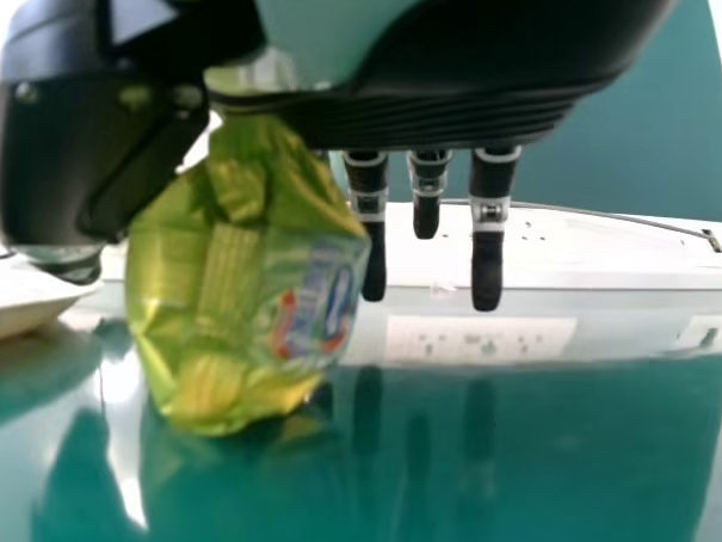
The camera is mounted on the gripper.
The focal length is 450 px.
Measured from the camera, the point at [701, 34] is 0.555 m away.
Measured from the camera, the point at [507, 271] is 0.469 m away.
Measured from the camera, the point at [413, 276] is 0.469 m away.
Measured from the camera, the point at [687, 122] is 0.563 m away.
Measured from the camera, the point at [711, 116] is 0.563 m away.
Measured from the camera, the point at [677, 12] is 0.550 m away.
